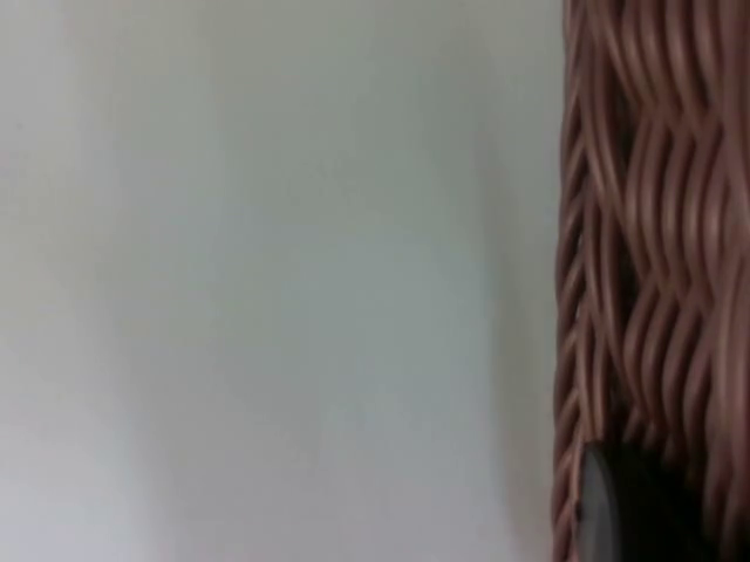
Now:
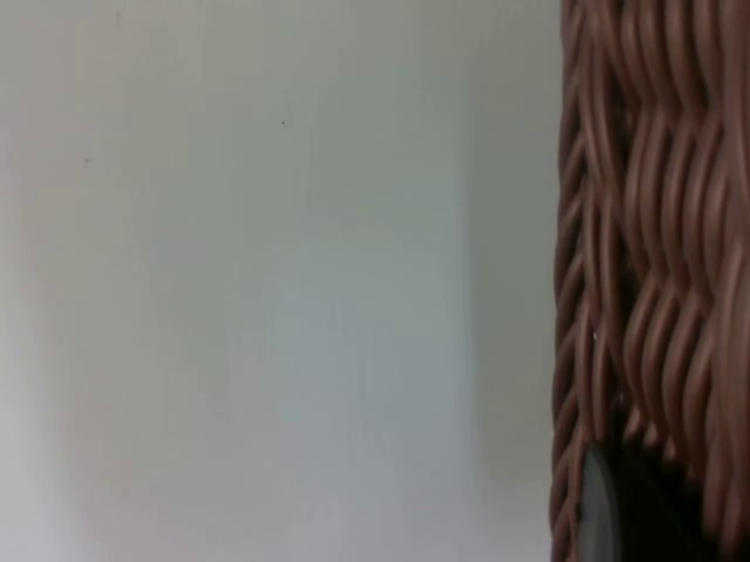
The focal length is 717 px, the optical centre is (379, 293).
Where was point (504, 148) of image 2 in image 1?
[546, 491]
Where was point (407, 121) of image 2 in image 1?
[432, 510]
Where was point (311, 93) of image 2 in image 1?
[323, 529]
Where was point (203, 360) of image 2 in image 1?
out of view
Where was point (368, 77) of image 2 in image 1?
[380, 488]
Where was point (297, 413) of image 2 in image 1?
out of view
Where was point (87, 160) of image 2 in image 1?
out of view
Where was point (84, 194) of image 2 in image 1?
out of view
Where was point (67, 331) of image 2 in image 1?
out of view
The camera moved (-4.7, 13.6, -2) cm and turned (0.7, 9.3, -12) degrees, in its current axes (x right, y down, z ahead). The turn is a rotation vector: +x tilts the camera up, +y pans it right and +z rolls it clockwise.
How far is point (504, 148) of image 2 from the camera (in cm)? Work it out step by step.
Same point in image 1: (546, 491)
Lens distortion: small
Without the rotation = (546, 491) rotated by (-0.7, -9.3, 12) degrees = (383, 514)
Parallax in y = 514 - 148 = 366 px
Pixels from centre = 514 - 293 = 221 px
Depth = (focal length · move down - pixels from centre · move ahead) / parallax = (717 · 13.6 - 221 · (-2)) / 366 = (9751.2 - (-442)) / 366 = 10193.2 / 366 = 27.9 cm
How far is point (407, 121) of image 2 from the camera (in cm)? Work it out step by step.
Same point in image 1: (432, 510)
Lens distortion: small
Without the rotation = (432, 510) rotated by (-0.7, -9.3, 12) degrees = (268, 515)
Parallax in y = 515 - 121 = 394 px
Pixels from centre = 515 - 293 = 222 px
Depth = (focal length · move down - pixels from centre · move ahead) / parallax = (717 · 13.6 - 222 · (-2)) / 394 = (9751.2 - (-444)) / 394 = 10195.2 / 394 = 25.9 cm
